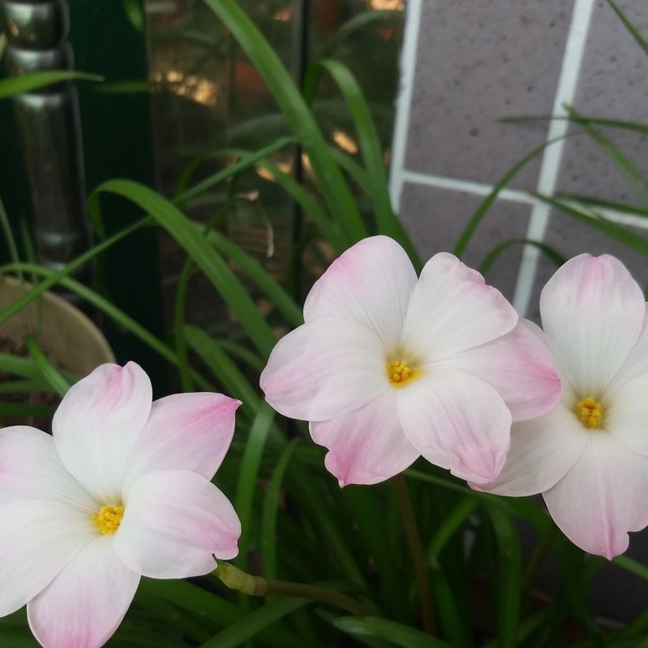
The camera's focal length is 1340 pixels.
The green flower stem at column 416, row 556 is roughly 0.004m across.
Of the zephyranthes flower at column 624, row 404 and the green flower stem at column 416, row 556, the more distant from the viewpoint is the green flower stem.
